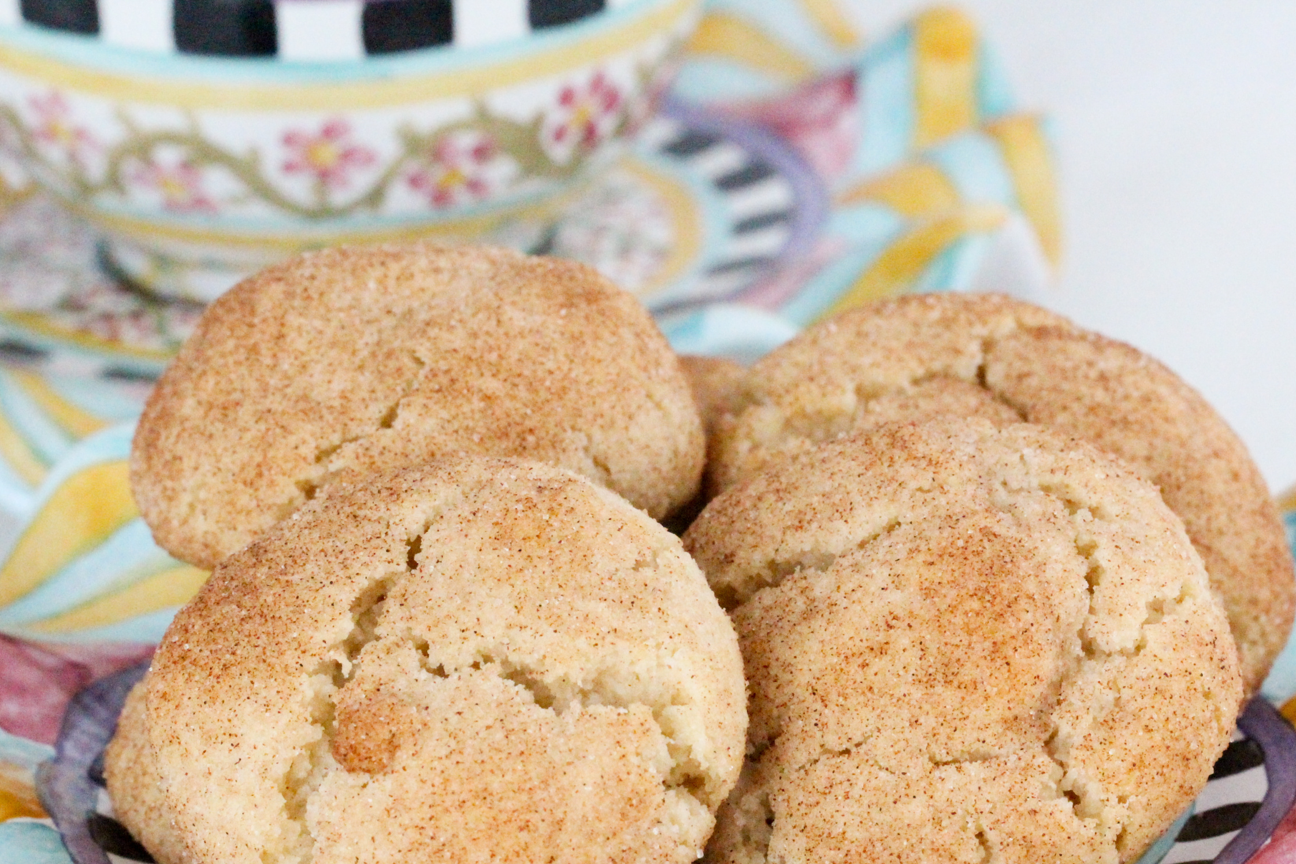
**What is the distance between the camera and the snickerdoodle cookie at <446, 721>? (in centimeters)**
Roughly 30.5 cm.

